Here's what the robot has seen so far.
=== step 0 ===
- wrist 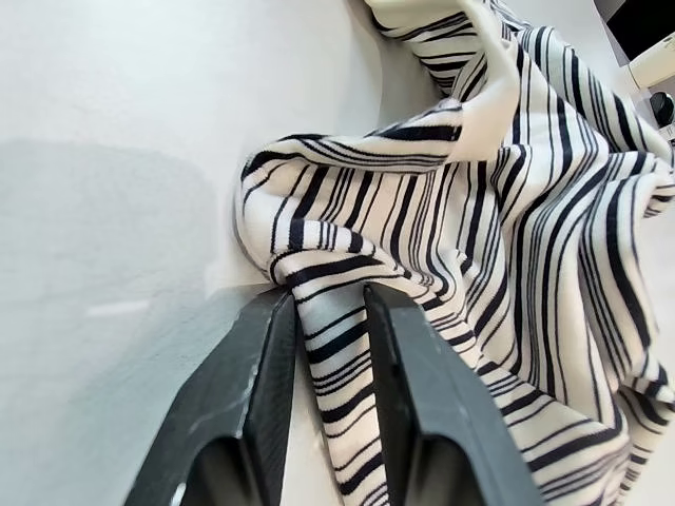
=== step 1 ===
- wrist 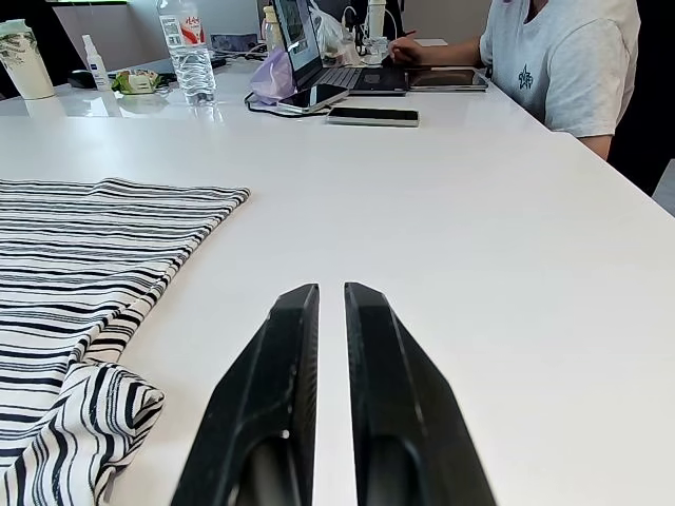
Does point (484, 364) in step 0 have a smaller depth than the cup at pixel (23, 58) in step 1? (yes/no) Yes.
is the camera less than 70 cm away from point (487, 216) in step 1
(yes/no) Yes.
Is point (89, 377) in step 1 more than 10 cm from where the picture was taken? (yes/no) Yes.
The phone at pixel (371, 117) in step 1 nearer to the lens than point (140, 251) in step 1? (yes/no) No.
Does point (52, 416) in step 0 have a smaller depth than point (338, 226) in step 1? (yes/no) Yes.
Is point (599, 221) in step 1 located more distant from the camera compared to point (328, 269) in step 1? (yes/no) Yes.
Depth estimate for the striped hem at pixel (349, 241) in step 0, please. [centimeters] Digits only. 10
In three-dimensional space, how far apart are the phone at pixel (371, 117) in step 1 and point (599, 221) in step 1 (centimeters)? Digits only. 39
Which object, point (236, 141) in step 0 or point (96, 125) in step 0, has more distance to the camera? point (236, 141) in step 0
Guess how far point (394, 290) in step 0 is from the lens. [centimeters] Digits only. 9
